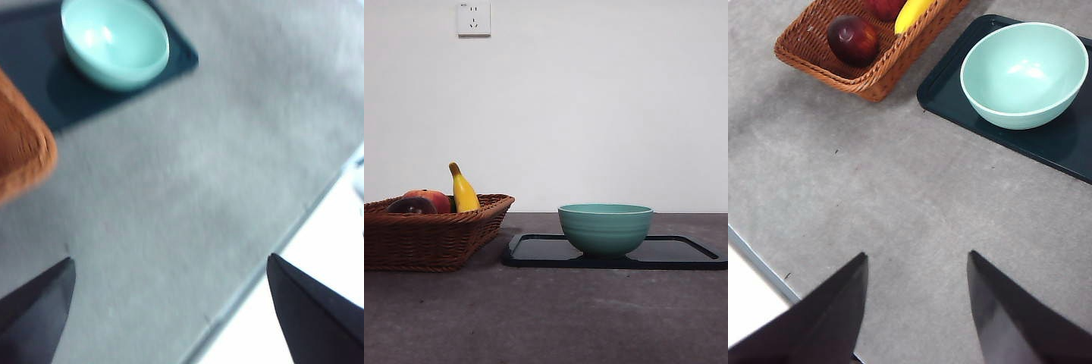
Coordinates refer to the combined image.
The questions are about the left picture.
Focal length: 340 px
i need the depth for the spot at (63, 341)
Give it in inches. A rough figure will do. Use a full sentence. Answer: From the lens, the spot at (63, 341) is about 11 inches away.
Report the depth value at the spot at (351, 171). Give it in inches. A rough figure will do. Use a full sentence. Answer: The distance between the lens and the spot at (351, 171) is 22 inches.
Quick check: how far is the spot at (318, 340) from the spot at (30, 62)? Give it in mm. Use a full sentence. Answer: Taking depth into account, the spot at (318, 340) and the spot at (30, 62) are 393 millimetres apart.
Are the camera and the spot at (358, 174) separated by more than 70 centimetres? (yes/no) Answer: No
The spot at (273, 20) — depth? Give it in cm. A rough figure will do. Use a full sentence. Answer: The range from the camera to the spot at (273, 20) is 63 centimetres.
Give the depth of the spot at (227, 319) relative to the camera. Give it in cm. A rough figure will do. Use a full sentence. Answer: The z-distance from the camera to the spot at (227, 319) is 37 centimetres.
